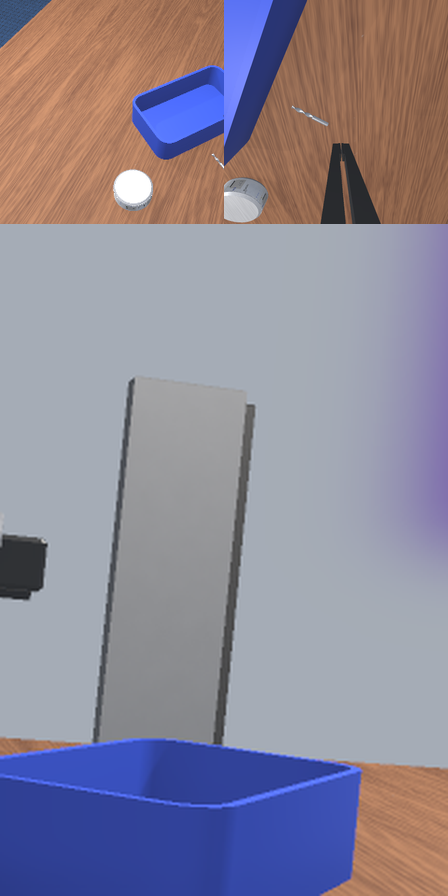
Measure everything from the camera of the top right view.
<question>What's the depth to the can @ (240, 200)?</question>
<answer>About 0.214 m</answer>
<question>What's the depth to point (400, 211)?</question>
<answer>About 0.301 m</answer>
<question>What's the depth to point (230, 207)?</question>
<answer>About 0.220 m</answer>
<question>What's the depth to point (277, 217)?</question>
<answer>About 0.295 m</answer>
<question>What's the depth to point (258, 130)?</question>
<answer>About 0.202 m</answer>
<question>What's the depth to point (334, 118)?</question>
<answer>About 0.199 m</answer>
